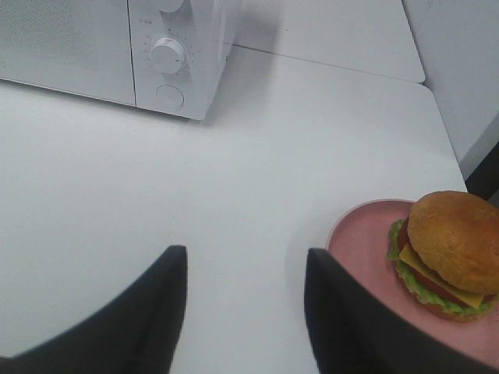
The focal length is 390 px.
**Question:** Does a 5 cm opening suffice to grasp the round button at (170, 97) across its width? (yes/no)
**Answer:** Yes.

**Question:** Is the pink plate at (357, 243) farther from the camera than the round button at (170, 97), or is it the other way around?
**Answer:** The round button.

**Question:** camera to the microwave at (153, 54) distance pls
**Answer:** 43.7 cm.

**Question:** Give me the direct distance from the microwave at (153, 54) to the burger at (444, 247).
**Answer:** 35.9 cm.

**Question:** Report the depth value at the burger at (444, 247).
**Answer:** 36.4 cm.

